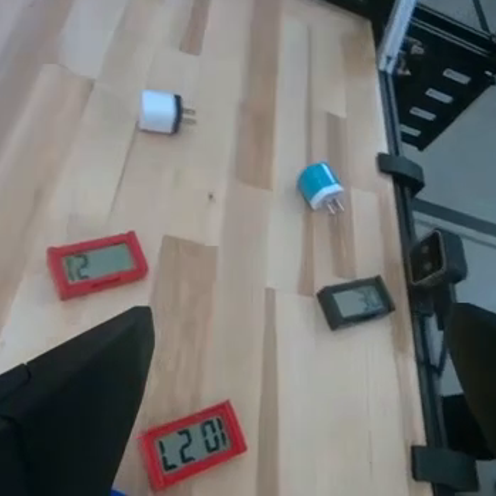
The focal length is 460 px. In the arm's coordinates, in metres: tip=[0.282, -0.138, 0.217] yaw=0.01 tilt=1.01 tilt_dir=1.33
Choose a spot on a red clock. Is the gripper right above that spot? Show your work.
Red clock: pixel (193, 444)
Spot straight below the gripper: (150, 471)
Error right in the image ≈ 0.025 m
Error up in the image ≈ 0.018 m
Image right, in the arm's axes = (cos(yaw), sin(yaw)) = (cos(0.01), sin(0.01)) = (1.000, 0.010)
Image up, in the arm's axes = (-sin(yaw), cos(yaw)) = (-0.010, 1.000)
Move = error right × image right + error up × image up = 0.025 × (1.000, 0.010) + 0.018 × (-0.010, 1.000) = (0.025, 0.018) m
Goal = tip + move = (0.282, -0.138) + (0.025, 0.018) = (0.307, -0.120) m
Distance to move = √(0.025² + 0.018²) = 0.031 m
Lined up (within 0.02 m)? 0.031 ≥ 0.02, so no
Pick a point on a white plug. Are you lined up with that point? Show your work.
White plug: pixel (165, 114)
Spot straight below the gripper: (150, 471)
Error right in the image ≈ -0.031 m (as if seen from straight overhead; perspective puts the point's pixel right of the landing spot)
Error up in the image ≈ 0.281 m
Image right, in the arm's axes = (cos(yaw), sin(yaw)) = (cos(0.01), sin(0.01)) = (1.000, 0.010)
Image up, in the arm's axes = (-sin(yaw), cos(yaw)) = (-0.010, 1.000)
Move = error right × image right + error up × image up = -0.031 × (1.000, 0.010) + 0.281 × (-0.010, 1.000) = (-0.034, 0.281) m
Goal = tip + move = (0.282, -0.138) + (-0.034, 0.281) = (0.248, 0.143) m
Distance to move = √((-0.034)² + 0.281²) = 0.283 m
Lined up (within 0.02 m)? 0.283 ≥ 0.02, so no
